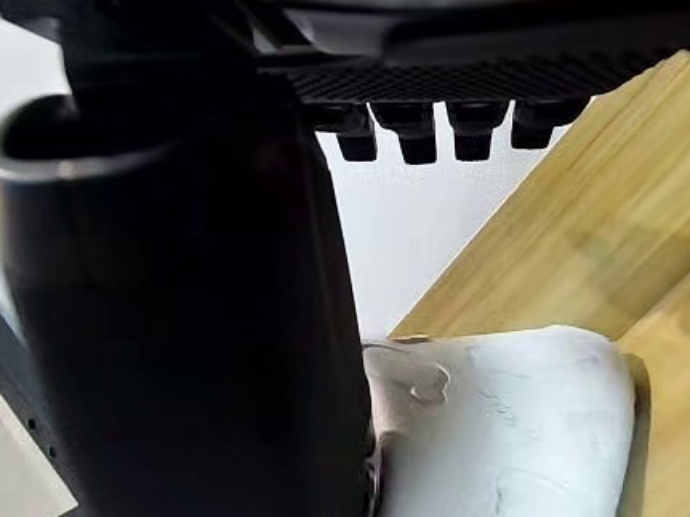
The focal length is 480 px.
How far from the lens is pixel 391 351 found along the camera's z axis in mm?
91

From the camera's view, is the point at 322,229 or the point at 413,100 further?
the point at 413,100

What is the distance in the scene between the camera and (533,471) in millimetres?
76

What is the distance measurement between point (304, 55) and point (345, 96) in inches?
0.49

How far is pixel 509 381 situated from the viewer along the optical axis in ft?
0.267

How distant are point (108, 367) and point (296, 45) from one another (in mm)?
39

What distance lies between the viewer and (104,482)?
0.057 m

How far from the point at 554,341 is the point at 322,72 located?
65mm

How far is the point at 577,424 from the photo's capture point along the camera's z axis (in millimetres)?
77

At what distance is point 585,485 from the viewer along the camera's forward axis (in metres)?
0.076

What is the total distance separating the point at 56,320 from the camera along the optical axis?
4.9 cm

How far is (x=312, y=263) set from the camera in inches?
2.16

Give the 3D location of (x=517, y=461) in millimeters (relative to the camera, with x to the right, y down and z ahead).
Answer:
(28, 32, 77)

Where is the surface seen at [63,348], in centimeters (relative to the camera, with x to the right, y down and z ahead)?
(-2.6, 0.8, 5.0)

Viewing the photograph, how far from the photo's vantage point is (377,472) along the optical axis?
0.080 m

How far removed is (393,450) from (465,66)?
0.061 metres

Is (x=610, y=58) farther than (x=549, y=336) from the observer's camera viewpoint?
No

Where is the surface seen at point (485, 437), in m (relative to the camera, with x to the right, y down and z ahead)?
(0.023, 0.029, 0.079)

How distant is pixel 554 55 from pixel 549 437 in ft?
0.193

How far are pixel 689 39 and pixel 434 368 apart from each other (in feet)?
0.207

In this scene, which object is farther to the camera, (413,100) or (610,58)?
(413,100)
